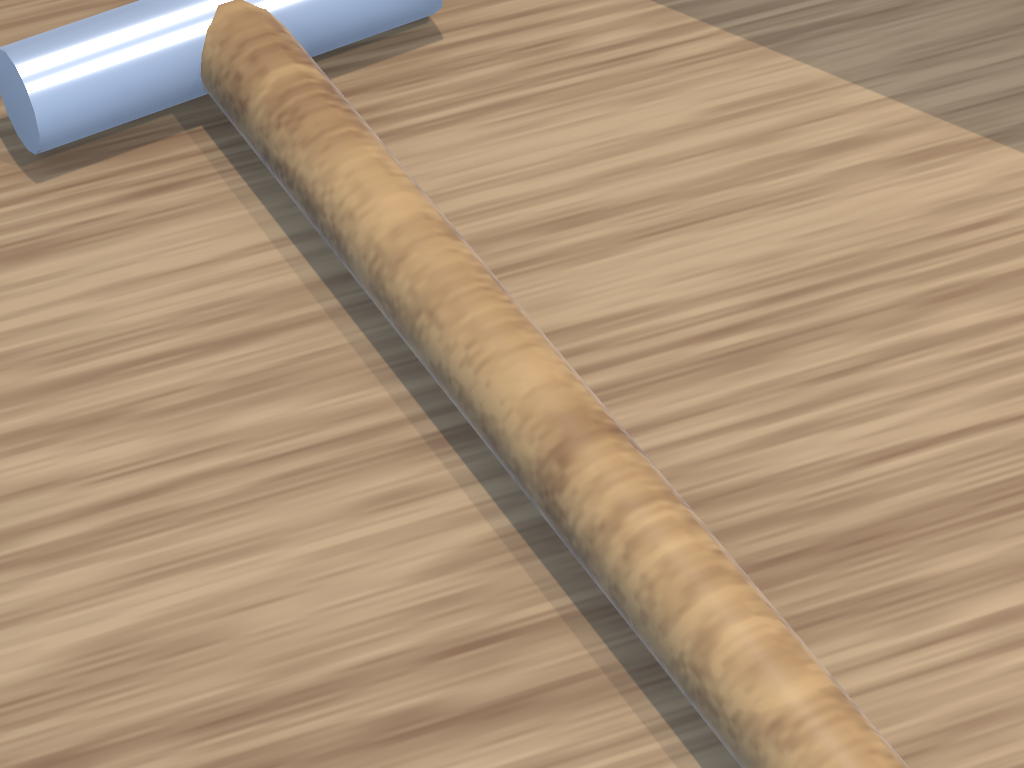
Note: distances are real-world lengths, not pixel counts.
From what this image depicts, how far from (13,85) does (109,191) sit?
0.113 feet

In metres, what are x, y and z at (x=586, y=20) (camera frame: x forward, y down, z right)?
(0.755, -0.093, 0.019)

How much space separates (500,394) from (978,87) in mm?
177

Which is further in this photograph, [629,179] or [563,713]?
[629,179]

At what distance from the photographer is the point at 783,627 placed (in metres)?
0.581

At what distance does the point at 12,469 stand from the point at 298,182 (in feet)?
0.319

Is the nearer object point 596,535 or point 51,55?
point 596,535

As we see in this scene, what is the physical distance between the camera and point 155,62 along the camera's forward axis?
2.334 feet

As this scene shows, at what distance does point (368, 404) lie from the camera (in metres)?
0.658

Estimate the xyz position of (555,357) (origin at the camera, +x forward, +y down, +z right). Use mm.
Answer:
(635, -6, 9)

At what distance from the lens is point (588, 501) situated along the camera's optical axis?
60.6cm

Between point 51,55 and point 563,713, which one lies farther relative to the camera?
point 51,55

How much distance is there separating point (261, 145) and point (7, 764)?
0.177 metres

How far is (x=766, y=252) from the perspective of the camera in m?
0.693

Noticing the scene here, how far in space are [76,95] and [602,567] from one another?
7.54 inches

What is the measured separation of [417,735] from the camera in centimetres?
59.1

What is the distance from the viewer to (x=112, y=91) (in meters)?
0.708

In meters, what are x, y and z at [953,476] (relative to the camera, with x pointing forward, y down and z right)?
(0.642, 0.020, 0.096)

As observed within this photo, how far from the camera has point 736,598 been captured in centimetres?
58.3

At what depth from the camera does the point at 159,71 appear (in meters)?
0.712
